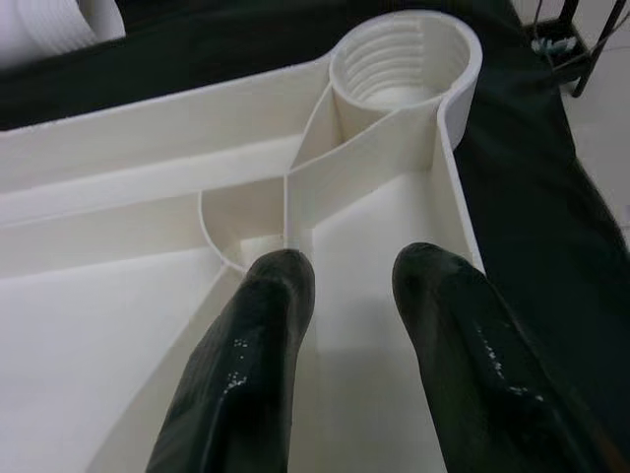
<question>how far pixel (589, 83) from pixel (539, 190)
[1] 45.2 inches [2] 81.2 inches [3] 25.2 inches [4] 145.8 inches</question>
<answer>1</answer>
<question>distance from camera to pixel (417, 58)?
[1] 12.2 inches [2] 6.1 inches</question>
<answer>2</answer>
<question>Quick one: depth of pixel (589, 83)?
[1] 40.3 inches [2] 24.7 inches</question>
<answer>1</answer>
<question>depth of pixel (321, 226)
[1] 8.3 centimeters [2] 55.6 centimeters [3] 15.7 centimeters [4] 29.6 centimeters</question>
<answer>3</answer>
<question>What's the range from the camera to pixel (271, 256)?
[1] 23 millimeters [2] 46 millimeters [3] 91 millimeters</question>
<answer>3</answer>
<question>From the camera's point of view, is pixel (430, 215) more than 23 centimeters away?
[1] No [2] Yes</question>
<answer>1</answer>
